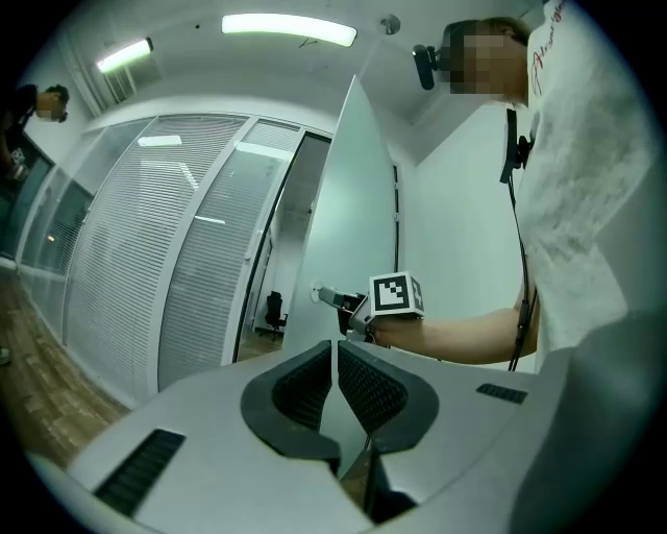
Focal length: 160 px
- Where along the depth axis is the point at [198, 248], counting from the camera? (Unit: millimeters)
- 683 mm or so.
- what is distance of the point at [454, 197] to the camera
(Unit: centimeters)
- About 88.1 cm from the camera.
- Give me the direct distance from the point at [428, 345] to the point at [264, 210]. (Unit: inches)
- The distance is about 36.2 in.
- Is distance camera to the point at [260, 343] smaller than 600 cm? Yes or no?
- Yes
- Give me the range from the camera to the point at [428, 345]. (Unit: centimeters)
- It's roughly 20.8 cm from the lens.
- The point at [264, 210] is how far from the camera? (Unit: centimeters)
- The depth is 81.7 cm.
